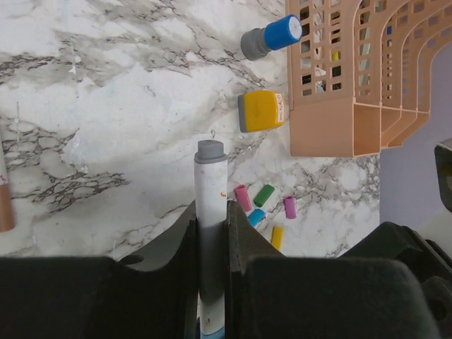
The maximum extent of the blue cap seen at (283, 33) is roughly 4 cm.
